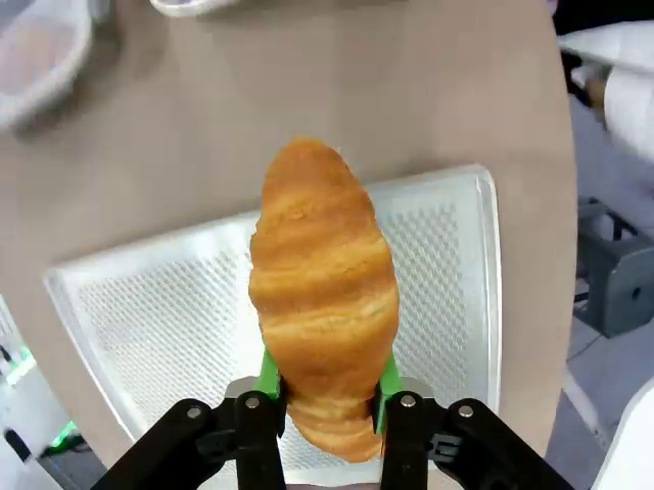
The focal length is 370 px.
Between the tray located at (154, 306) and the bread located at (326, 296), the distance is 24.9 centimetres.
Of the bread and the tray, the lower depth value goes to the bread.
